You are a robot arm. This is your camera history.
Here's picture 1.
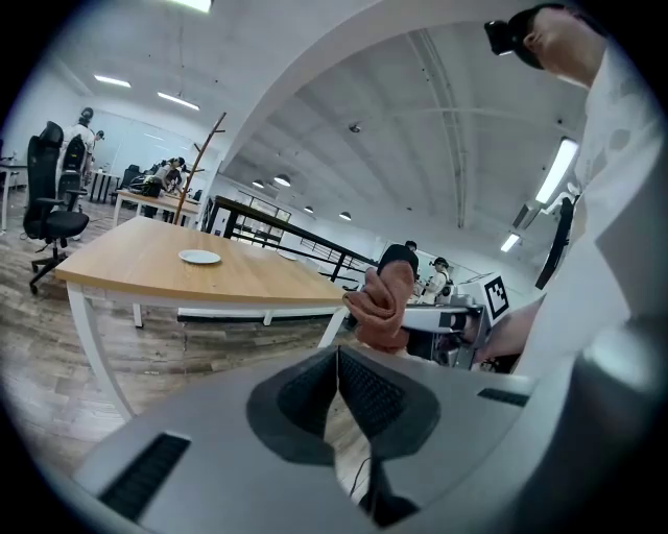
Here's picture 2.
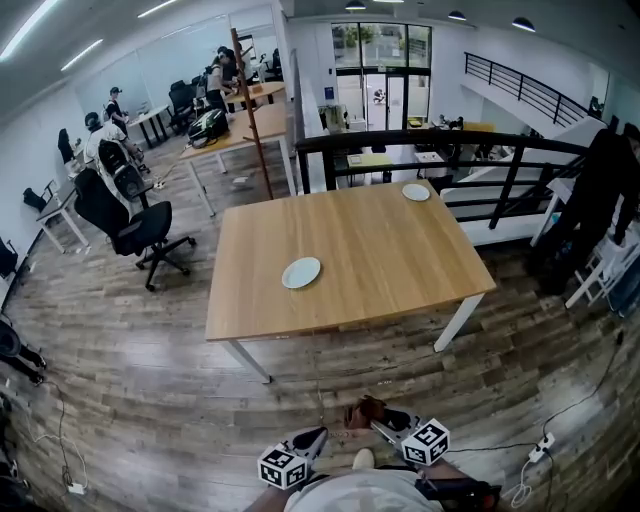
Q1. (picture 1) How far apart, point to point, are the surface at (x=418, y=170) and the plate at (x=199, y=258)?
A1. 431cm

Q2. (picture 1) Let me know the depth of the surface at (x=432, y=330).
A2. 17cm

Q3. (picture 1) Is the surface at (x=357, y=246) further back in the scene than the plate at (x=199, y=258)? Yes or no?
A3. yes

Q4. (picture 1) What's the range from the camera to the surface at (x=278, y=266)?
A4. 87cm

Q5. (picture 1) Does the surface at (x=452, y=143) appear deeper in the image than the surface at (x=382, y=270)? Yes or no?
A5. yes

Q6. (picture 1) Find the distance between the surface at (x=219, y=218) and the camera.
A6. 468cm

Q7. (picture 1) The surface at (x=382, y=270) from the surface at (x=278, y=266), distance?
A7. 79cm

